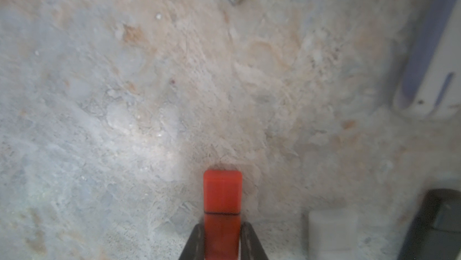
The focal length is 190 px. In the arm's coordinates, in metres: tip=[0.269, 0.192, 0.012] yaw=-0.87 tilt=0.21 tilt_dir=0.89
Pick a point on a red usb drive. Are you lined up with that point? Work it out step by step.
Red usb drive: pixel (222, 242)
Where the gripper would land: (223, 231)
Error right in the picture ≈ 0.000 m
Error up in the picture ≈ 0.003 m
Picture right, in the arm's axes = (cos(yaw), sin(yaw)) = (cos(-0.87), sin(-0.87)) = (0.645, -0.764)
Picture up, in the arm's axes = (-sin(yaw), cos(yaw)) = (0.764, 0.645)
Move = error right × picture right + error up × picture up = 0.000 × (0.645, -0.764) + 0.003 × (0.764, 0.645) = (0.002, 0.002) m
Goal = tip + move = (0.269, 0.192) + (0.002, 0.002) = (0.271, 0.194) m
Distance to move = √(0.002² + 0.002²) = 0.003 m
Lined up (within 0.02 m)? 0.003 < 0.02, so yes
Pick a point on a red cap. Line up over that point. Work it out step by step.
Red cap: pixel (222, 190)
Where the gripper would land: (223, 231)
Error right in the picture ≈ 0.000 m
Error up in the picture ≈ 0.026 m
Picture right, in the arm's axes = (cos(yaw), sin(yaw)) = (cos(-0.87), sin(-0.87)) = (0.645, -0.764)
Picture up, in the arm's axes = (-sin(yaw), cos(yaw)) = (0.764, 0.645)
Move = error right × picture right + error up × picture up = 0.000 × (0.645, -0.764) + 0.026 × (0.764, 0.645) = (0.020, 0.017) m
Goal = tip + move = (0.269, 0.192) + (0.020, 0.017) = (0.289, 0.209) m
Distance to move = √(0.020² + 0.017²) = 0.026 m
Lined up already (within 0.02 m)? 0.026 ≥ 0.02, so no
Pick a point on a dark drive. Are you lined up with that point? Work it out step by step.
Dark drive: pixel (436, 237)
Where the gripper would land: (223, 231)
Error right in the picture ≈ 0.096 m
Error up in the picture ≈ 0.008 m (measured parallel to the ground, though from here the point appears below the landing spot)
Picture right, in the arm's axes = (cos(yaw), sin(yaw)) = (cos(-0.87), sin(-0.87)) = (0.645, -0.764)
Picture up, in the arm's axes = (-sin(yaw), cos(yaw)) = (0.764, 0.645)
Move = error right × picture right + error up × picture up = 0.096 × (0.645, -0.764) + 0.008 × (0.764, 0.645) = (0.068, -0.068) m
Goal = tip + move = (0.269, 0.192) + (0.068, -0.068) = (0.337, 0.124) m
Distance to move = √(0.068² + (-0.068)²) = 0.096 m
Lined up (within 0.02 m)? 0.096 ≥ 0.02, so no
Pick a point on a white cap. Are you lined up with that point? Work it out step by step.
White cap: pixel (332, 239)
Where the gripper would land: (223, 231)
Error right in the picture ≈ 0.056 m
Error up in the picture ≈ -0.002 m
Picture right, in the arm's axes = (cos(yaw), sin(yaw)) = (cos(-0.87), sin(-0.87)) = (0.645, -0.764)
Picture up, in the arm's axes = (-sin(yaw), cos(yaw)) = (0.764, 0.645)
Move = error right × picture right + error up × picture up = 0.056 × (0.645, -0.764) + (-0.002) × (0.764, 0.645) = (0.035, -0.044) m
Goal = tip + move = (0.269, 0.192) + (0.035, -0.044) = (0.304, 0.148) m
Distance to move = √(0.035² + (-0.044)²) = 0.056 m
Lined up (within 0.02 m)? 0.056 ≥ 0.02, so no
